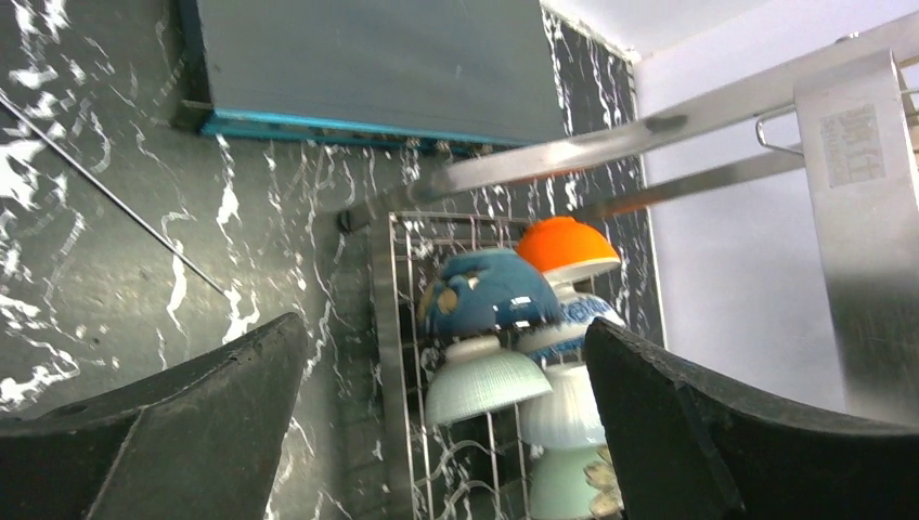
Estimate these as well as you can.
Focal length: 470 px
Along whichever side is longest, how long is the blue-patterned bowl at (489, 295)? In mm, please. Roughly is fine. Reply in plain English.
I make the blue-patterned bowl at (489, 295) about 104 millimetres.
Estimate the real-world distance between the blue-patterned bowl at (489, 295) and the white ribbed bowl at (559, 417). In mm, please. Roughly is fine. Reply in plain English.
I'd say 162 millimetres.
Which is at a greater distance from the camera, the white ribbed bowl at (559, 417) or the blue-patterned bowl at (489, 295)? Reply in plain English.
The white ribbed bowl is farther.
